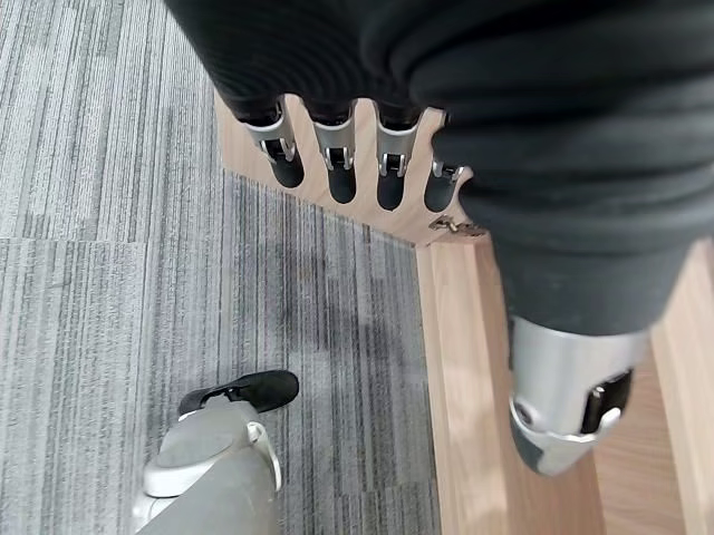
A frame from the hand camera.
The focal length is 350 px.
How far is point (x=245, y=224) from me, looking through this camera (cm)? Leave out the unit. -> 63.7
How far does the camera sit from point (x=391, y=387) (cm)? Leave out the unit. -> 67.8
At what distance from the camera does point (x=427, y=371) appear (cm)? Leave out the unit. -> 70.4
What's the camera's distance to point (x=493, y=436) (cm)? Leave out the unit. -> 66.0
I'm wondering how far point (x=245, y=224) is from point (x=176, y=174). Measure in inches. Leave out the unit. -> 5.6
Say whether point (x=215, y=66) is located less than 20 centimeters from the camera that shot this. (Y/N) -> Y
